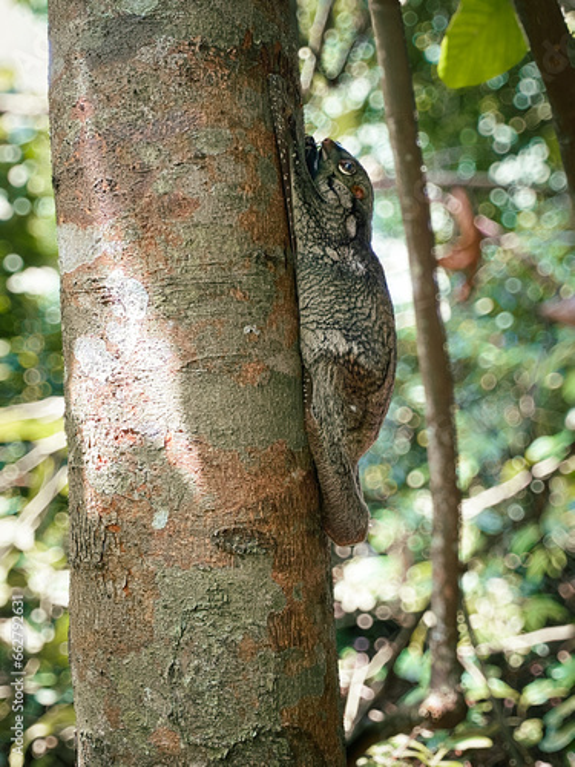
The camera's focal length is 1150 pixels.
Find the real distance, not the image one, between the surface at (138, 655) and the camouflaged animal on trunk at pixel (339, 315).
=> About 36.6 cm apart.
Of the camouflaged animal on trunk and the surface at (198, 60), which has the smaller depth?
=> It looks like the surface at (198, 60) is nearer.
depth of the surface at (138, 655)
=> The camera is 81.9 cm from the surface at (138, 655).
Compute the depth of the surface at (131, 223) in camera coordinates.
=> Around 85.5 cm.
